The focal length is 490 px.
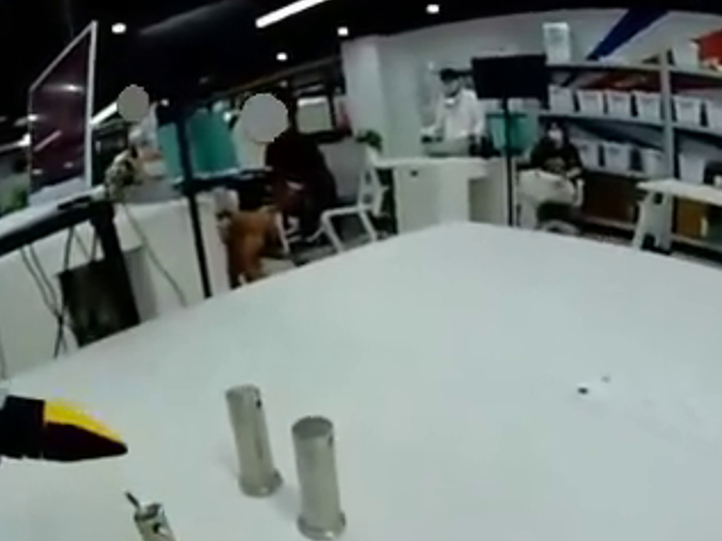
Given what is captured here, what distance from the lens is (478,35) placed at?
541.6cm

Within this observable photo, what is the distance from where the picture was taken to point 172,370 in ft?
1.40

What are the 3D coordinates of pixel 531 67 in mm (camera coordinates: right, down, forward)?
(1436, -1716, 3576)

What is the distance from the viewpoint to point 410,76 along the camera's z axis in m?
5.96

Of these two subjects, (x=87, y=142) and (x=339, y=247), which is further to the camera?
(x=339, y=247)

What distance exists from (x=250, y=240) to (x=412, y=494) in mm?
2111

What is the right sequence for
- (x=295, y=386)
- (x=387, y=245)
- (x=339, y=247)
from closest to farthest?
(x=295, y=386)
(x=387, y=245)
(x=339, y=247)

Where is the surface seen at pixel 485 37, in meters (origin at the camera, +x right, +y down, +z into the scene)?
(1.620, -2.922, 5.371)

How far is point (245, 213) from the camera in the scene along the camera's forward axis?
232.2 cm

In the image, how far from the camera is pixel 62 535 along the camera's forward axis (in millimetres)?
211

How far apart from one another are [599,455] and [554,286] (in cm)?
36.7

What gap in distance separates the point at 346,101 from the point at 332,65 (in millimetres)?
572

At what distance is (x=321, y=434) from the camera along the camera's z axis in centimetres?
20.8

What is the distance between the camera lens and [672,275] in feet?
2.22

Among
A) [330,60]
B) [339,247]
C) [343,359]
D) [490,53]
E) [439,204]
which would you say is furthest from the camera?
[330,60]

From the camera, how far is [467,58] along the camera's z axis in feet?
18.27

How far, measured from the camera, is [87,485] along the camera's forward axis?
260mm

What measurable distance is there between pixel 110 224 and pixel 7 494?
0.59 m

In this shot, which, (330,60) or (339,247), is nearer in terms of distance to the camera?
(339,247)

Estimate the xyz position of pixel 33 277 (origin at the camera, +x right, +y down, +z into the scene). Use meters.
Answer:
(-1.326, -0.034, 1.664)

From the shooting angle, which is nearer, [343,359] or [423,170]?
[343,359]

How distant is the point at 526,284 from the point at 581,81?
16.969ft

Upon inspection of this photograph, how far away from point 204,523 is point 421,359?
0.807 ft
